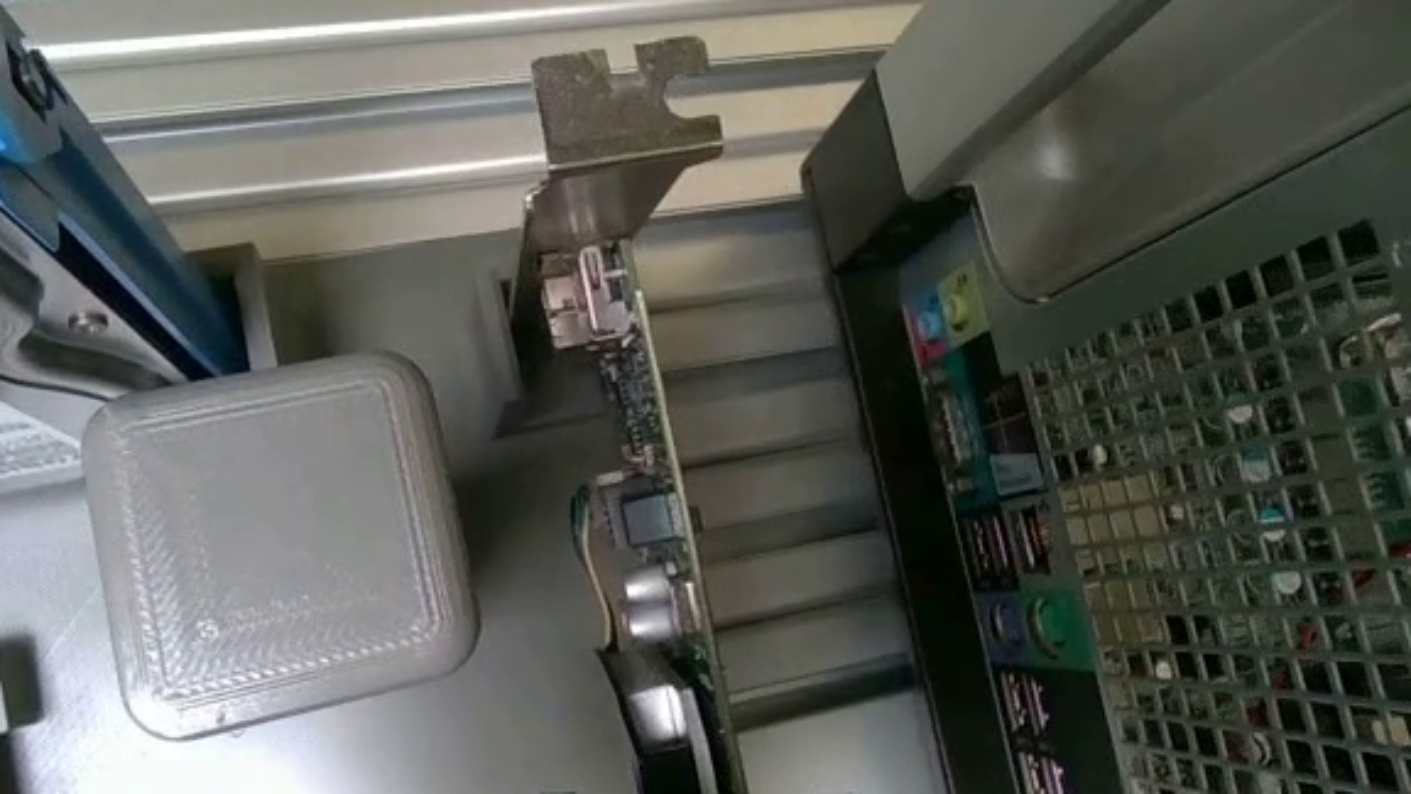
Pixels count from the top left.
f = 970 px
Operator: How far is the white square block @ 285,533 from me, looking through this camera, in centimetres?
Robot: Roughly 7.7 centimetres.
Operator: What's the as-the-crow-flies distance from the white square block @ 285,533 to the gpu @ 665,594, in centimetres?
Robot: About 7.4 centimetres.
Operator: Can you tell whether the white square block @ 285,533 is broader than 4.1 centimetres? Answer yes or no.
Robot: No
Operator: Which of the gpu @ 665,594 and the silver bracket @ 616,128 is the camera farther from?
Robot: The gpu is farther.
